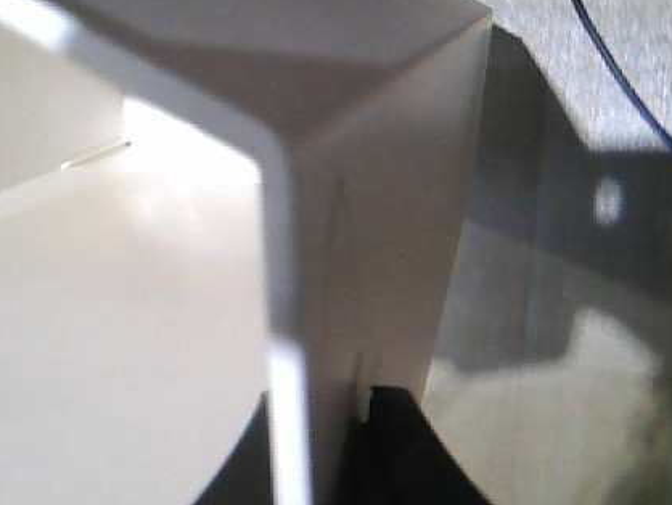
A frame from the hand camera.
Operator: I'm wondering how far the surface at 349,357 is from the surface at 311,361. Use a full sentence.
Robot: The surface at 311,361 and the surface at 349,357 sit about 1.3 in from each other.
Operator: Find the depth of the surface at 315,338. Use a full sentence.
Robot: The distance between the lens and the surface at 315,338 is 3.7 in.
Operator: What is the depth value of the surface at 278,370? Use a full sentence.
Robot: The distance from the camera to the surface at 278,370 is 3.2 in.
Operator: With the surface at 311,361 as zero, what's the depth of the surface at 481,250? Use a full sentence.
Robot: The difference in camera distance, the surface at 481,250 minus the surface at 311,361, is 22.2 in.
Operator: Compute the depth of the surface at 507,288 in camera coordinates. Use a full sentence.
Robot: The distance between the lens and the surface at 507,288 is 25.6 in.
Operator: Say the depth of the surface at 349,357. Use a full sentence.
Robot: The depth of the surface at 349,357 is 4.7 in.
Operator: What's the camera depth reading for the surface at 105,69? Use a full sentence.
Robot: The depth of the surface at 105,69 is 3.6 in.
